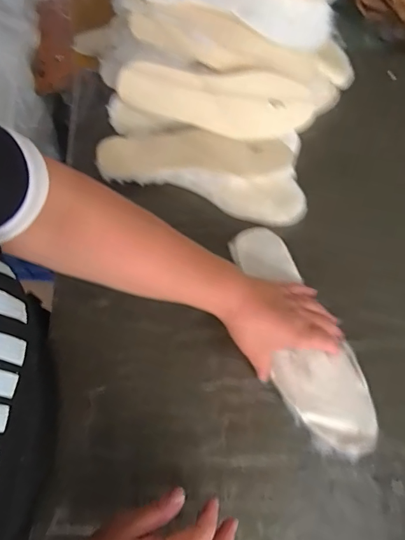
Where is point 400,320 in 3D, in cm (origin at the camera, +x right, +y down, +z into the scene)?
(24.3, 6.0, 56.3)

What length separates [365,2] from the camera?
2.483 feet

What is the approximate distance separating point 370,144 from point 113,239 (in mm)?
473

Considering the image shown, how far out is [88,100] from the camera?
2.358ft

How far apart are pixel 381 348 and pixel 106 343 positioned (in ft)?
1.102

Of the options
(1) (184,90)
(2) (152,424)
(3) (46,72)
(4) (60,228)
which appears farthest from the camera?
(3) (46,72)

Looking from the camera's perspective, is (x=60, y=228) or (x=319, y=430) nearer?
(x=60, y=228)

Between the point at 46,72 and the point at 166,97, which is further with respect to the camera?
the point at 46,72

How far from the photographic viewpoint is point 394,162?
654 millimetres

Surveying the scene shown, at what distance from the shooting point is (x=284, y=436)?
19.83 inches

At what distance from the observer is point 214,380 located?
0.526 m

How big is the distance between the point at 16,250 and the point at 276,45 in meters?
0.444

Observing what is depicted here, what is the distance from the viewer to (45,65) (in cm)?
78.2

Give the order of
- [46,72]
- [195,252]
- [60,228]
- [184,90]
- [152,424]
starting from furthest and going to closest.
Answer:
[46,72], [184,90], [152,424], [195,252], [60,228]

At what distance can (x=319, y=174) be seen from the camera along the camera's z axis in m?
0.652

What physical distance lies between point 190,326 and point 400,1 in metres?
0.683

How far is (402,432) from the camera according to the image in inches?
20.52

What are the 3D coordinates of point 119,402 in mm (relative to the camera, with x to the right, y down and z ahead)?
(-97, 152, 511)

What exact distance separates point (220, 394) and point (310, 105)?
41.9 cm

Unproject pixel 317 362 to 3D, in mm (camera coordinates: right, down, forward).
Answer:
(130, 104, 519)

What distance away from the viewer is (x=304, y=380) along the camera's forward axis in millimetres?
513

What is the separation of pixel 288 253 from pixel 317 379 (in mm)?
166

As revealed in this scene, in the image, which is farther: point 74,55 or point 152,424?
point 74,55
